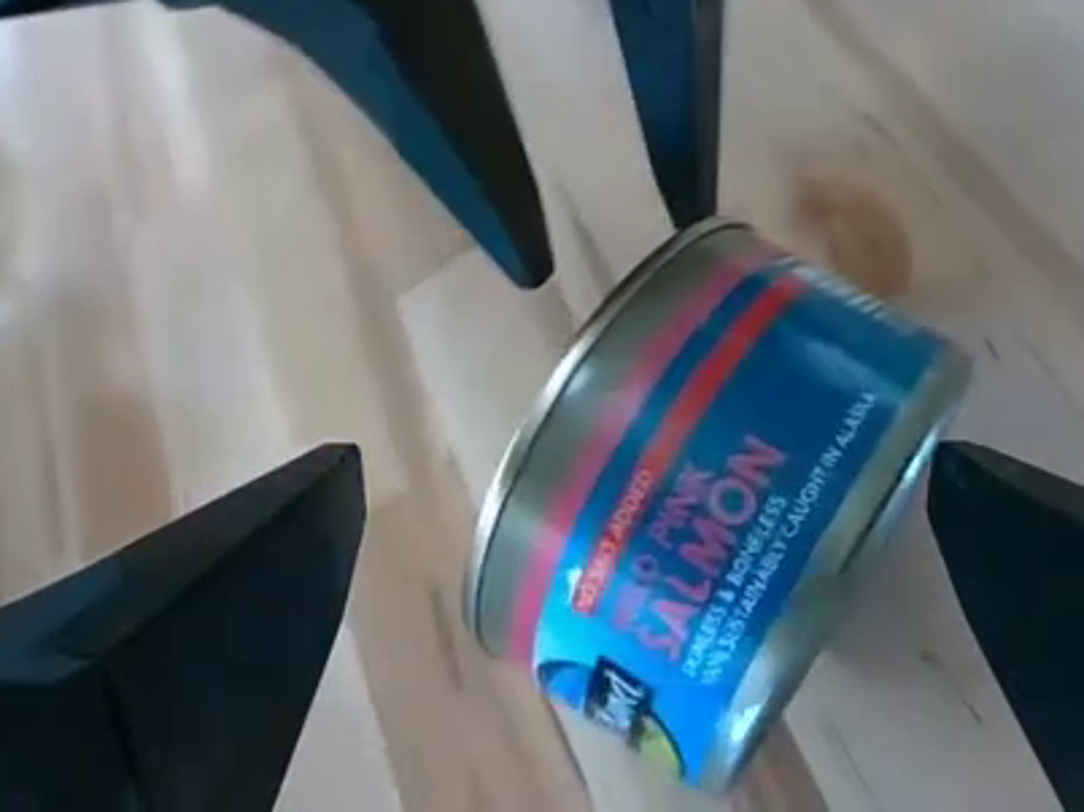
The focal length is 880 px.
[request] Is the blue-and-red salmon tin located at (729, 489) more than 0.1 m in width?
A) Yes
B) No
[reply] B
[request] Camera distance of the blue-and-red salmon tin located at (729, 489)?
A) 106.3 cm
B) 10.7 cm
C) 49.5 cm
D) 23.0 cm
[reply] B
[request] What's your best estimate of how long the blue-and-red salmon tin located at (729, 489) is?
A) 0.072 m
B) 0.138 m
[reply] A
